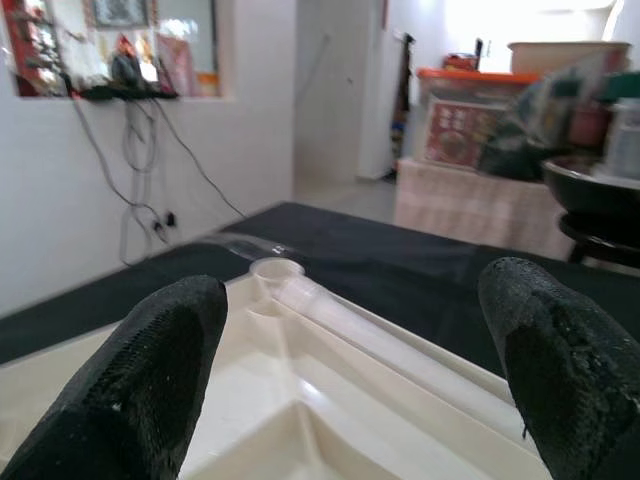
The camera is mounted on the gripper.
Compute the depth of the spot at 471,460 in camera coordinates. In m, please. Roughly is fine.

0.23 m, roughly.

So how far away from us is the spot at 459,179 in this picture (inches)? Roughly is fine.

About 45 in from the camera.

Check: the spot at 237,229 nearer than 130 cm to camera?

yes

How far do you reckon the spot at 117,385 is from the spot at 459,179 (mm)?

I get 1173 mm.

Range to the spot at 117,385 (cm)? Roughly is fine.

That's 6 cm.

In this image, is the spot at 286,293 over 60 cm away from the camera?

no

